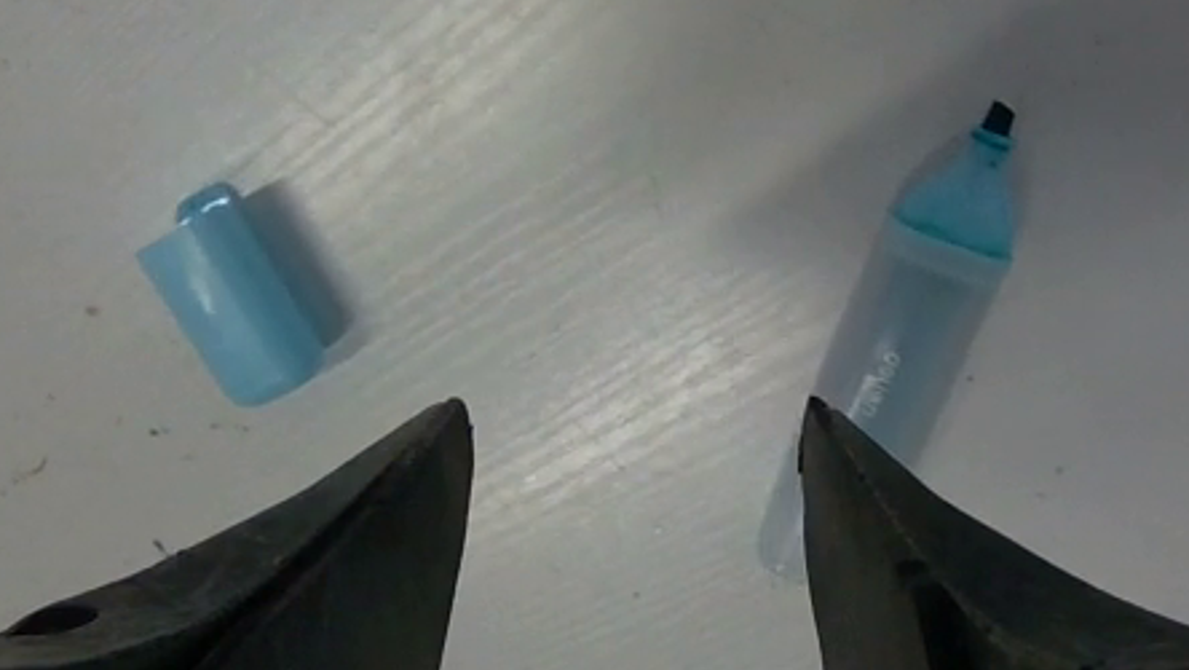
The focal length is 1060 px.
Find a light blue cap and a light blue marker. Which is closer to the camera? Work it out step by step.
Light blue cap: pixel (228, 296), depth ≈ 21.4 cm
Light blue marker: pixel (935, 269), depth ≈ 18.9 cm
Comparison: 18.9 < 21.4
Answer: light blue marker
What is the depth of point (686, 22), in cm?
19.5
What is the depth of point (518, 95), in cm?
20.5
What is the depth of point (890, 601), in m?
0.090
